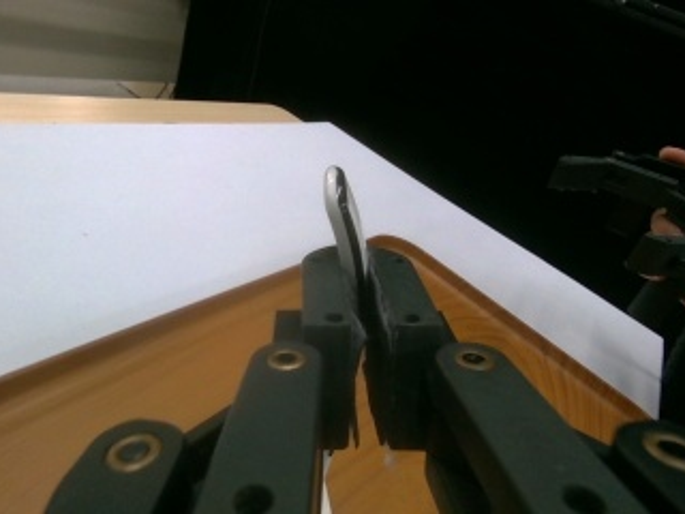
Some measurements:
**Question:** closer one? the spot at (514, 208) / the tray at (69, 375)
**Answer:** The tray at (69, 375).

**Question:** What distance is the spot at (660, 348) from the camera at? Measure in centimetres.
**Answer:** 50.5 cm.

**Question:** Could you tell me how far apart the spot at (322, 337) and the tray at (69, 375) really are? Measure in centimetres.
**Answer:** 16.7 cm.

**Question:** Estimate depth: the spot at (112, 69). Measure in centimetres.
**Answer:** 146.0 cm.

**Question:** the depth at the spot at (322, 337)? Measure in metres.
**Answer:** 0.078 m.

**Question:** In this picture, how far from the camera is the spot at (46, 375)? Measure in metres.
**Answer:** 0.185 m.

